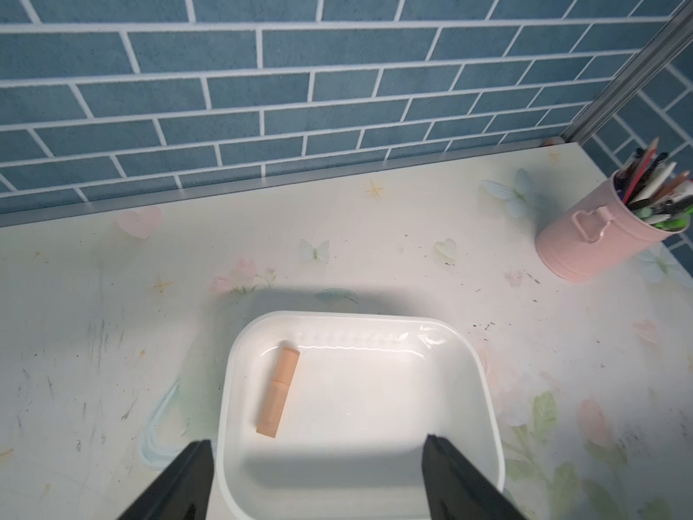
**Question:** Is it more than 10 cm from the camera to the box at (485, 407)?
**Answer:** yes

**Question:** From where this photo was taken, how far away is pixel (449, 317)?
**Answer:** about 39.0 cm

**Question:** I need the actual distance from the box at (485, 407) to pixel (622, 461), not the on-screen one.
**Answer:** about 21.2 cm

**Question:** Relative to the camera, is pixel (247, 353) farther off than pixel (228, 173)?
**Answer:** no

